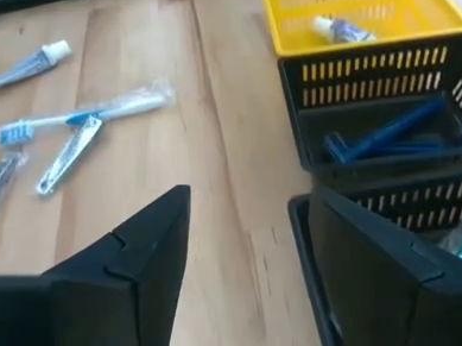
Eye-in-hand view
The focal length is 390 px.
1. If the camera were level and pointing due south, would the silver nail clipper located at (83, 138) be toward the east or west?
east
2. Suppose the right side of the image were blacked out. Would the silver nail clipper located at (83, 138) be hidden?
no
